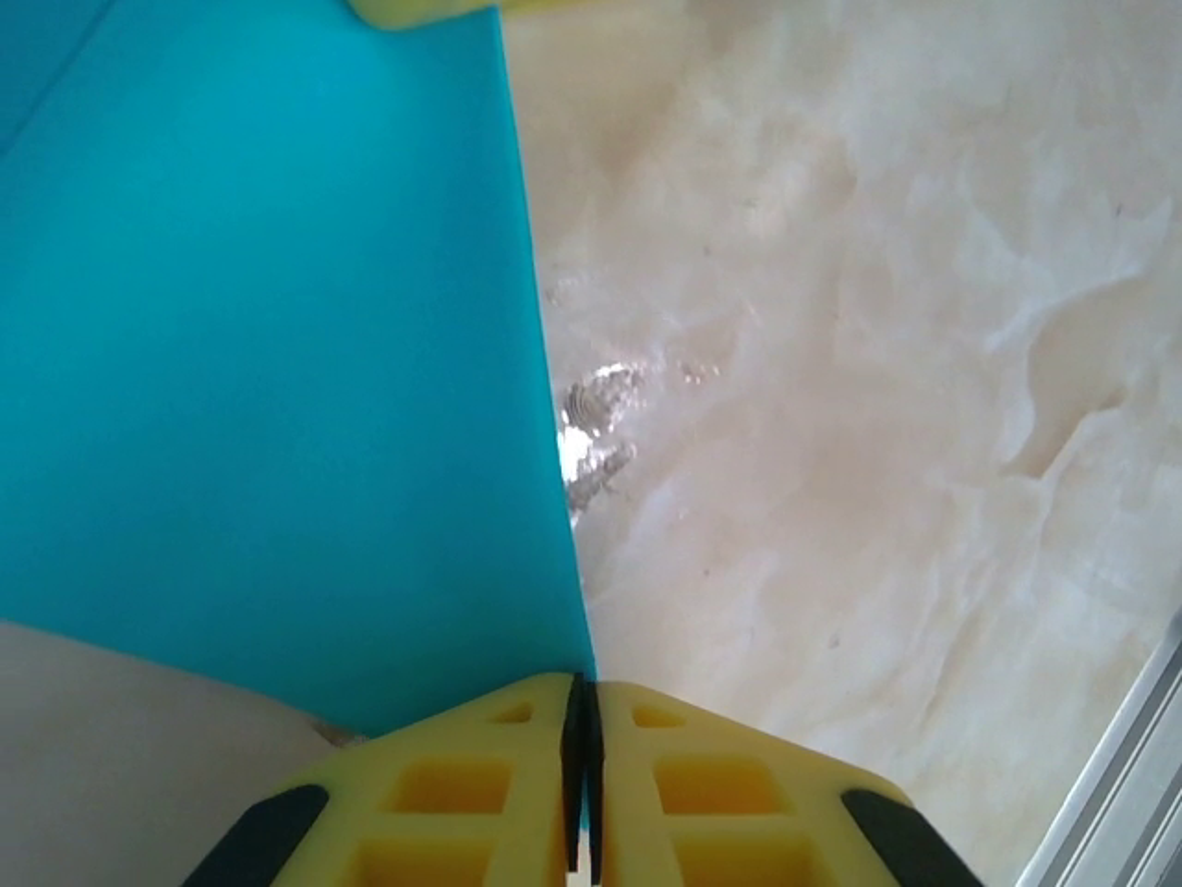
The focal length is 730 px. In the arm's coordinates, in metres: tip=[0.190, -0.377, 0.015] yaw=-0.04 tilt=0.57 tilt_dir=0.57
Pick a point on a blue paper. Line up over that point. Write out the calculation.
Blue paper: at (279, 333)
Where the gripper would land: (578, 709)
Gap right in the image ~ -0.034 m
Gap up in the image ~ 0.049 m
Image right, in the arm's axes = (cos(yaw), sin(yaw)) = (cos(-0.04), sin(-0.04)) = (0.999, -0.040)
Image up, in the arm's axes = (-sin(yaw), cos(yaw)) = (0.040, 0.999)
Move = gap right * image right + gap up * image up = -0.034 * (0.999, -0.040) + 0.049 * (0.040, 0.999) = (-0.032, 0.050) m
Target = tip + move = (0.190, -0.377) + (-0.032, 0.050) = (0.158, -0.327) m
Length of the move = sqrt((-0.032)**2 + 0.050**2) = 0.059 m
Lined up before moving (within 0.02 m)? 0.059 >= 0.02, so no
